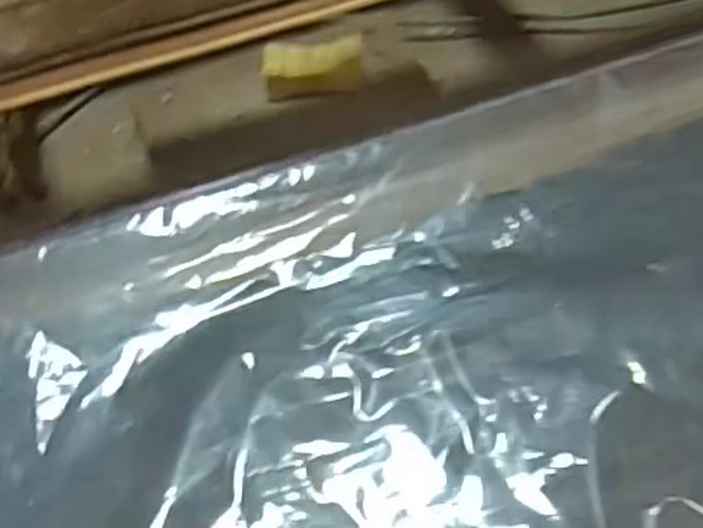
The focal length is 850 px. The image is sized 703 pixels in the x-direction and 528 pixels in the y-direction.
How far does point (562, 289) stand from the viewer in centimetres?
36.7

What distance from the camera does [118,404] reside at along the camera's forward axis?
13.90 inches

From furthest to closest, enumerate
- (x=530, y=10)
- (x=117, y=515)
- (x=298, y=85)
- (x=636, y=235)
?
(x=530, y=10) → (x=298, y=85) → (x=636, y=235) → (x=117, y=515)

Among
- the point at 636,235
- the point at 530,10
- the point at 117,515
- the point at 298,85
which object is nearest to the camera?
the point at 117,515

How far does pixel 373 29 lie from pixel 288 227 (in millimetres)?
132

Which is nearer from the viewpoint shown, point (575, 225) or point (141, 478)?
point (141, 478)

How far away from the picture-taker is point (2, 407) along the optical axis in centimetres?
35.0

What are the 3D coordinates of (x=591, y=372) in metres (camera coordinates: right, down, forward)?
(0.096, 0.044, 0.343)

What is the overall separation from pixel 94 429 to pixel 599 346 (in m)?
0.21

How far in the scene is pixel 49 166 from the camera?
0.44 meters

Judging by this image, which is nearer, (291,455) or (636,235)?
(291,455)

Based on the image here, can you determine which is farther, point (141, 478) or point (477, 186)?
point (477, 186)

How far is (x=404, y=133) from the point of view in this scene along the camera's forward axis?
40.9 cm

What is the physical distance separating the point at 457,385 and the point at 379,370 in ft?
0.11

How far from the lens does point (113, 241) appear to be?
382 mm

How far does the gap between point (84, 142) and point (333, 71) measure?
0.14 metres

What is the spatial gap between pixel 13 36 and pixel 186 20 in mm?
65

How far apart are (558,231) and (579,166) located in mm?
39

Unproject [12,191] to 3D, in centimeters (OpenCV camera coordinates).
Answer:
(-15.9, -3.4, 39.3)

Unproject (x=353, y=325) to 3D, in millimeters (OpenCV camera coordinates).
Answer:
(1, 27, 368)

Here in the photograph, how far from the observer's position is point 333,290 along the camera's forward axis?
0.38 meters

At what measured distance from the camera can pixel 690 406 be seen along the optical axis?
0.33m

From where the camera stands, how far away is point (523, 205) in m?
0.39
